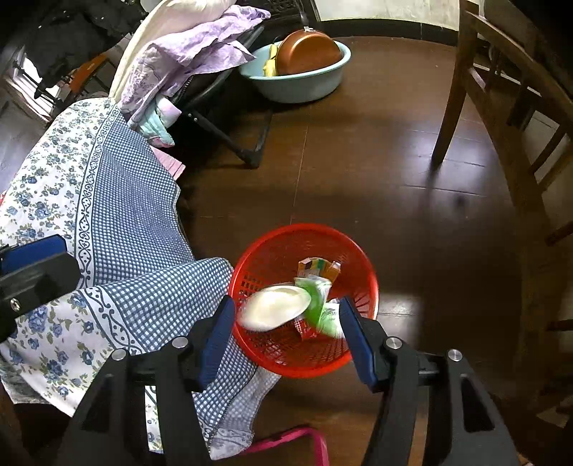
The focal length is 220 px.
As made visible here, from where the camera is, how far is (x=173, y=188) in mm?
446

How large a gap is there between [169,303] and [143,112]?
440mm

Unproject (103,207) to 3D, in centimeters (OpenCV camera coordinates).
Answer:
(-26.5, -5.3, 23.3)

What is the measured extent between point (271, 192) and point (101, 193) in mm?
410

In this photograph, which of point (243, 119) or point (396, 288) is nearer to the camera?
point (396, 288)

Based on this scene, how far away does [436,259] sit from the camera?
39.3 cm

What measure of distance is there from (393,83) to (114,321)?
95.6 centimetres

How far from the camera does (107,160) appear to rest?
0.286 meters

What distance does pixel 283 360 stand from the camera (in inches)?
11.06

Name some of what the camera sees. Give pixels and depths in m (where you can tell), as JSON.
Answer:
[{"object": "green-and-white wrapper", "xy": [317, 303], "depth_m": 0.319}, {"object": "orange carton", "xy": [315, 267], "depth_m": 0.371}, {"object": "blue floral cover", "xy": [118, 222], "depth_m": 0.251}, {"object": "white cup", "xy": [274, 308]}]

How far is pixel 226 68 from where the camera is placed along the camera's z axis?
38.4 cm

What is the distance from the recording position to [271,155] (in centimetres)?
60.7

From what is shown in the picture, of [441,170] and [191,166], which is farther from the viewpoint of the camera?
[191,166]

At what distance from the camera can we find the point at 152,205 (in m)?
0.371

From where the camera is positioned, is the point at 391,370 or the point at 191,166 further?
the point at 191,166

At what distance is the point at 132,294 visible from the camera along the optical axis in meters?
0.165

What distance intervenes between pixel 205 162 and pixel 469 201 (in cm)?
80.5

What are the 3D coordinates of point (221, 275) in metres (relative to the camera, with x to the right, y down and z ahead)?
(-0.098, 0.046, 0.316)
